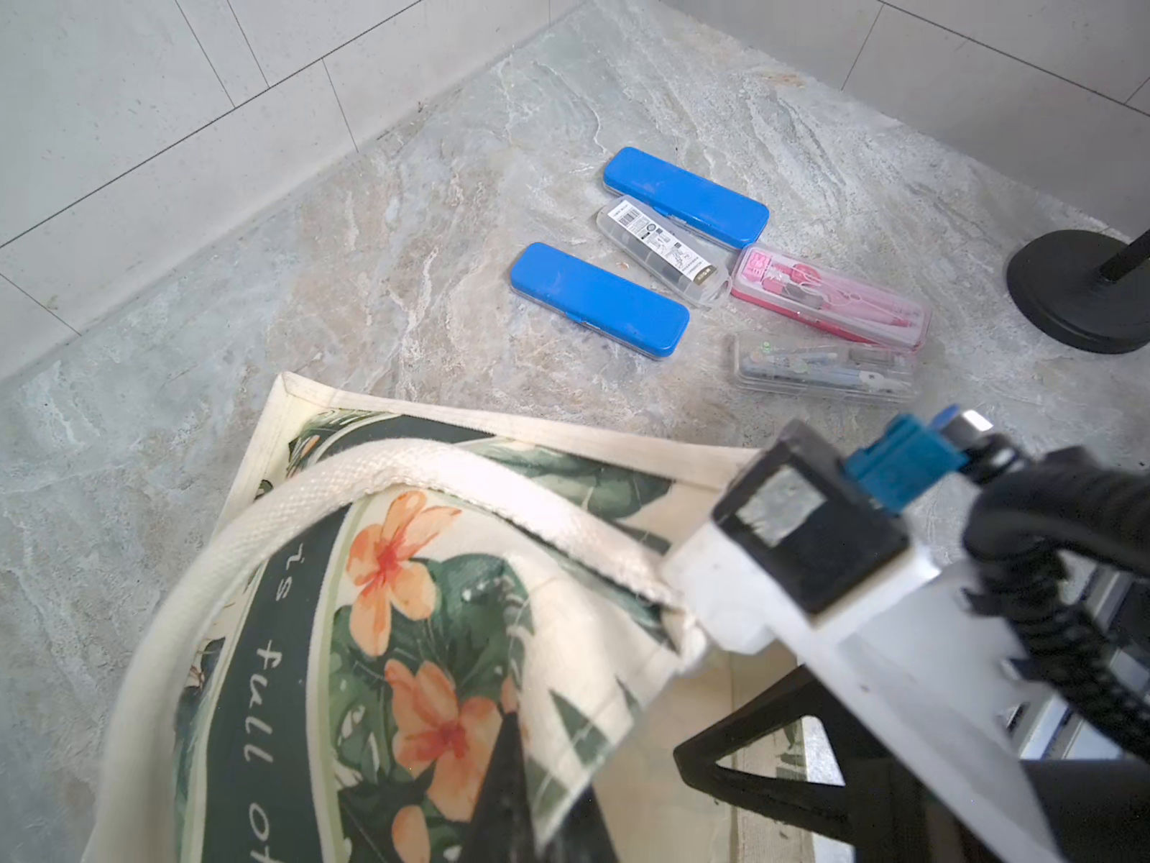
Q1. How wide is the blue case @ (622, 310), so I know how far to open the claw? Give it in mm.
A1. Around 52 millimeters.

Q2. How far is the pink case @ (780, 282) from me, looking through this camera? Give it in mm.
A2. Around 413 millimeters.

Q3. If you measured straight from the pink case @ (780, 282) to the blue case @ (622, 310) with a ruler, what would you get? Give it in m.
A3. Around 0.138 meters.

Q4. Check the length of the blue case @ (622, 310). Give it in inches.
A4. Around 6.3 inches.

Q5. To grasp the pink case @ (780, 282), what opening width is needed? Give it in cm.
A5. Around 4.9 centimeters.

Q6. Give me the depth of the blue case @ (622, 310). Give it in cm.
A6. Around 41.1 centimeters.

